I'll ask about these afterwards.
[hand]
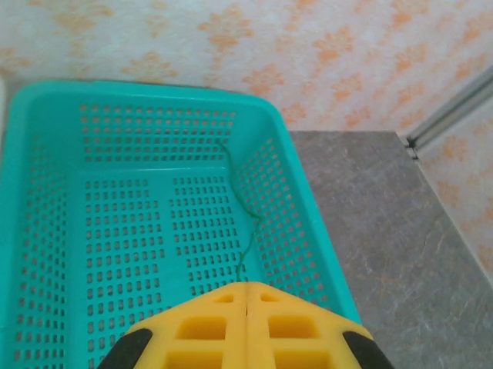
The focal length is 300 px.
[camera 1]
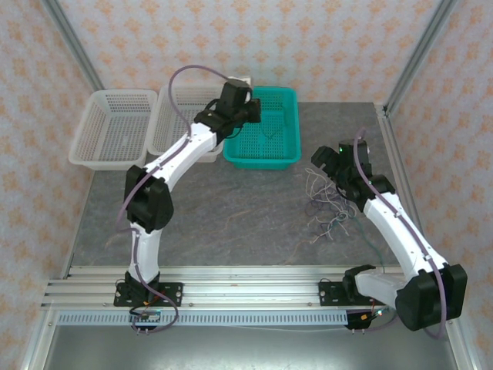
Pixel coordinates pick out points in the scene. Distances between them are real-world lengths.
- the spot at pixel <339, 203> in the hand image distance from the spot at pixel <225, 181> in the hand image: 18.2 centimetres
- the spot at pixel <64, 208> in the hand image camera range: 30.4 centimetres
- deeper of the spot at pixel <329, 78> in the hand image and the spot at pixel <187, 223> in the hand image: the spot at pixel <329, 78> in the hand image
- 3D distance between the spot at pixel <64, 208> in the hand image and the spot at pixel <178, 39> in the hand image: 20.8 centimetres
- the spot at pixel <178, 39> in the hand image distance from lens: 31.0 centimetres
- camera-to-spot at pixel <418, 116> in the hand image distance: 59.1 centimetres
